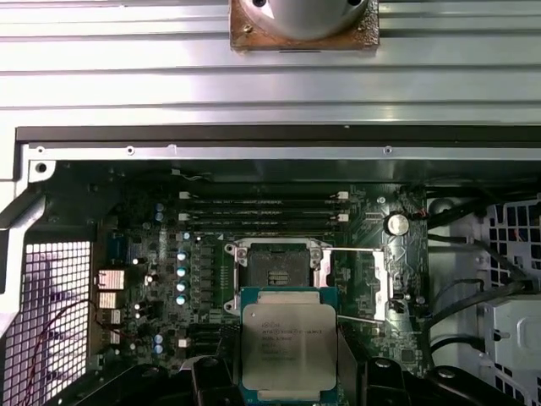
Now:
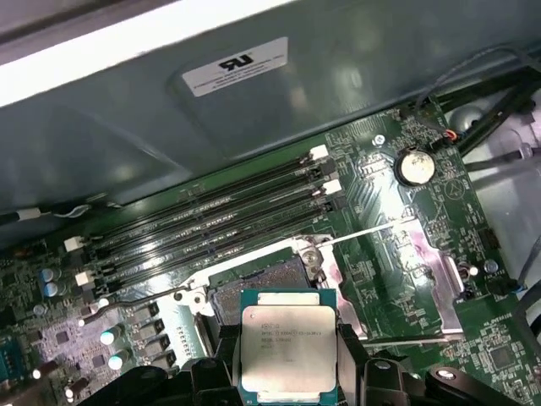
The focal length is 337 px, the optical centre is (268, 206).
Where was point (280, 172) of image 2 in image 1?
[316, 197]
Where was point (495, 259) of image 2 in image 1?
[425, 296]
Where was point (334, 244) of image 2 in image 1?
[332, 251]
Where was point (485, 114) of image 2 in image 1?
[453, 208]
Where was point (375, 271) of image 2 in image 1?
[351, 276]
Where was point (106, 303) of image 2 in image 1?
[188, 236]
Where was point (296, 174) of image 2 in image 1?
[325, 202]
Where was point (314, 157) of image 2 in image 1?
[339, 197]
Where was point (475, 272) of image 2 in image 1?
[408, 298]
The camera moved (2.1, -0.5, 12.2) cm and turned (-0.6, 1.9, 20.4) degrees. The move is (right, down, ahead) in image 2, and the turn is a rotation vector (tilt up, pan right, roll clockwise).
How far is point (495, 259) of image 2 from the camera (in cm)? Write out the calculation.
In image 1: (425, 296)
Lens distortion: small
Without the rotation = (425, 296) rotated by (0.6, -1.9, -20.4) degrees = (432, 234)
Disparity in x = 432 - 495 = -63 px
Pixels from centre = 432 - 268 = 164 px
Depth = (focal length × move right - pixels from centre × move ahead) / disparity = (337 × 2.1 - 164 × 12.2) / (-63) = (707.7 - 2000.8) / (-63) = -1293.1 / (-63) = 20.5 cm
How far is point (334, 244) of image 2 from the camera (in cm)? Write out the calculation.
In image 1: (332, 251)
Lens distortion: small
Without the rotation = (332, 251) rotated by (0.6, -1.9, -20.4) degrees = (332, 224)
Disparity in y = 224 - 244 = -20 px
Pixels from centre = 224 - 206 = 18 px
Depth = (focal length × move down - pixels from centre × move ahead) / disparity = (337 × (-0.5) - 18 × 12.2) / (-20) = (-168.5 - 219.6) / (-20) = -388.1 / (-20) = 19.4 cm
